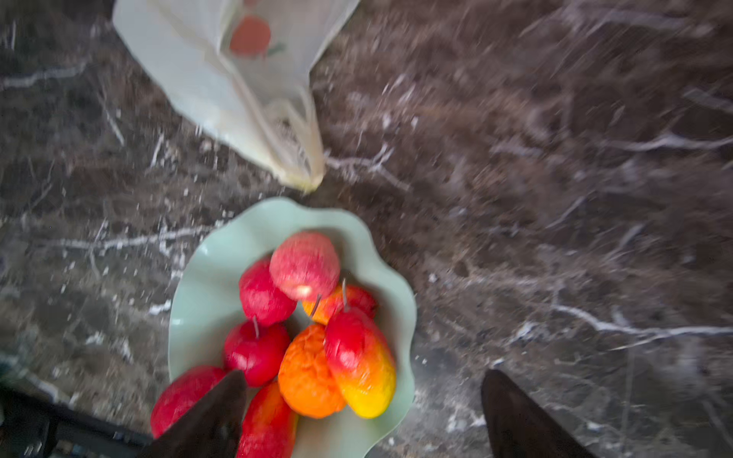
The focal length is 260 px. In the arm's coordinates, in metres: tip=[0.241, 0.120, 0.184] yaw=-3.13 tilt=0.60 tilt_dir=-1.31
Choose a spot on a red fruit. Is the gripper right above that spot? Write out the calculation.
Red fruit: pixel (192, 385)
Going straight down, the gripper lands at: (388, 314)
Offset right in the picture ~ -0.157 m
Offset up in the picture ~ -0.052 m
Picture right, in the arm's axes = (cos(yaw), sin(yaw)) = (cos(-3.13), sin(-3.13)) = (-1.000, -0.012)
Picture up, in the arm's axes = (-sin(yaw), cos(yaw)) = (0.012, -1.000)
Move = offset right * picture right + offset up * picture up = -0.157 * (-1.000, -0.012) + (-0.052) * (0.012, -1.000) = (0.156, 0.054) m
Target = tip + move = (0.241, 0.120) + (0.156, 0.054) = (0.397, 0.174) m
Length of the move = sqrt(0.156**2 + 0.054**2) = 0.165 m
Lined up (within 0.02 m)? 0.165 >= 0.02, so no
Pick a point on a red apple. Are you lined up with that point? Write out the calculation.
Red apple: pixel (304, 263)
Going straight down, the gripper lands at: (388, 314)
Offset right in the picture ~ -0.066 m
Offset up in the picture ~ 0.041 m
Picture right, in the arm's axes = (cos(yaw), sin(yaw)) = (cos(-3.13), sin(-3.13)) = (-1.000, -0.012)
Picture up, in the arm's axes = (-sin(yaw), cos(yaw)) = (0.012, -1.000)
Move = offset right * picture right + offset up * picture up = -0.066 * (-1.000, -0.012) + 0.041 * (0.012, -1.000) = (0.066, -0.040) m
Target = tip + move = (0.241, 0.120) + (0.066, -0.040) = (0.307, 0.080) m
Length of the move = sqrt(0.066**2 + (-0.040)**2) = 0.077 m
Lined up (within 0.02 m)? 0.077 >= 0.02, so no
